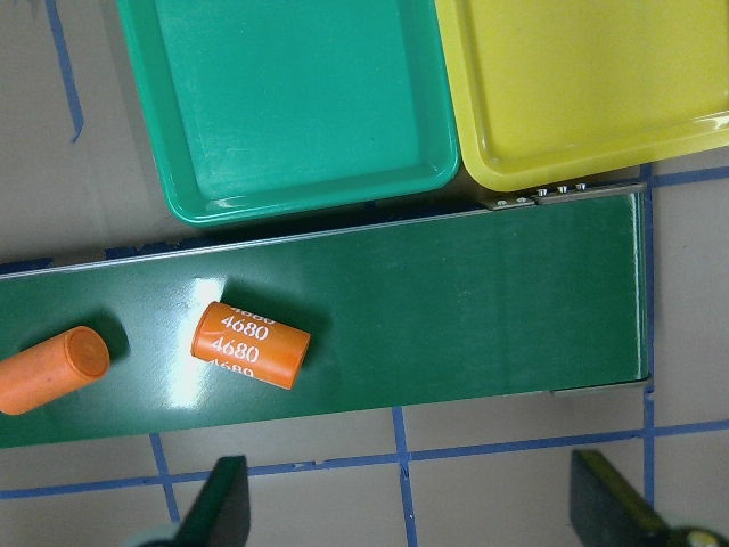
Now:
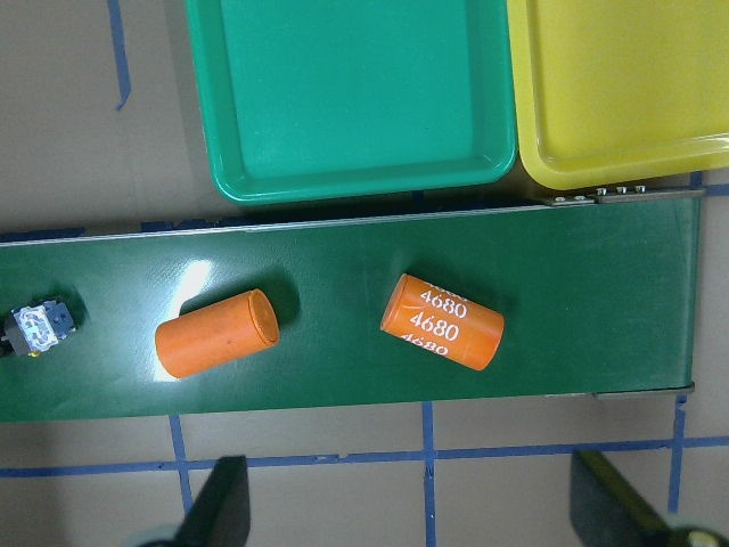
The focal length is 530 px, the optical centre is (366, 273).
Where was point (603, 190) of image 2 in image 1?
[543, 191]
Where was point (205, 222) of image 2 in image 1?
[166, 245]
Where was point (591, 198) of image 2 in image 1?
[532, 200]
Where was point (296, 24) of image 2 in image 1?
[237, 47]
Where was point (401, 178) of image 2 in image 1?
[349, 190]
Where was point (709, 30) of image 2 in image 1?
[645, 22]
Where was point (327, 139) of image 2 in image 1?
[276, 157]
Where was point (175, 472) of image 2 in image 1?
[160, 486]
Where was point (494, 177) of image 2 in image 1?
[441, 183]
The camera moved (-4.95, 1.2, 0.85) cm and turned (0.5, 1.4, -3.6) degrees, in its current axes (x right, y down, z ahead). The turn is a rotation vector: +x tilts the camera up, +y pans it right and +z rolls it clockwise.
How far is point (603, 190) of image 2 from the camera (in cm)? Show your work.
Match in image 1: (543, 191)
Lens distortion: small
Corrected for the turn = (543, 191) rotated by (-0.5, -1.4, 3.6) degrees = (533, 207)
Parallax in x = 533 - 603 = -70 px
Pixels from centre = 533 - 366 = 167 px
Depth = (focal length · move right - pixels from centre · move ahead) / parallax = (530 · (-4.95) - 167 · 0.85) / (-70) = (-2623.5 - 141.95) / (-70) = -2765.45 / (-70) = 39.5 cm
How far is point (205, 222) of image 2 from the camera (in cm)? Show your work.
Match in image 1: (166, 245)
Lens distortion: small
Corrected for the turn = (166, 245) rotated by (-0.5, -1.4, 3.6) degrees = (153, 236)
Parallax in x = 153 - 205 = -52 px
Pixels from centre = 153 - 366 = -213 px
Depth = (focal length · move right - pixels from centre · move ahead) / parallax = (530 · (-4.95) - (-213) · 0.85) / (-52) = (-2623.5 - (-181.05)) / (-52) = -2442.45 / (-52) = 47.0 cm
